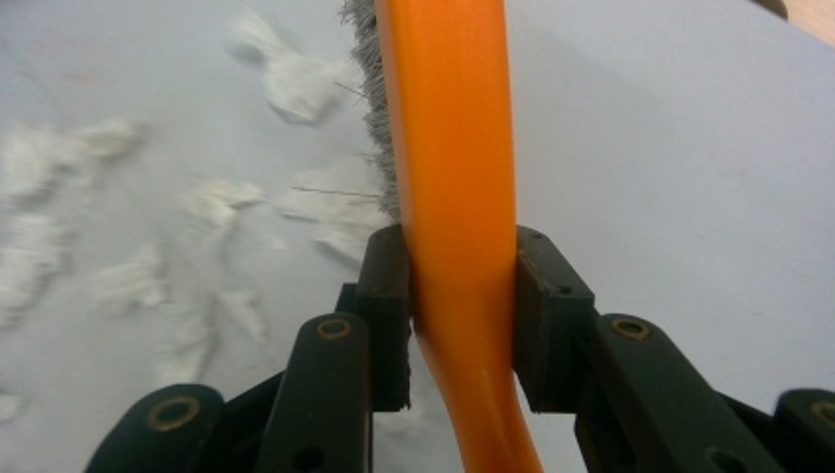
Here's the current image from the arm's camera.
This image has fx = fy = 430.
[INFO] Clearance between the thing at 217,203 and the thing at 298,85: 39 millimetres
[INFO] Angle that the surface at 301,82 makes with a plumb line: 84 deg
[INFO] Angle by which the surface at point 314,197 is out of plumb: 85 deg
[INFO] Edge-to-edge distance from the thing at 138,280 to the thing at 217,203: 21 millimetres
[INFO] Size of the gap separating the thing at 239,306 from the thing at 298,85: 87 millimetres
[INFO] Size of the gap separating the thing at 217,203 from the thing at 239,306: 31 millimetres
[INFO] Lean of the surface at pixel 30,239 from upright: 76 deg
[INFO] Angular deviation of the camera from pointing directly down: 18 deg
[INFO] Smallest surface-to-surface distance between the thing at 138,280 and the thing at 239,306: 22 millimetres
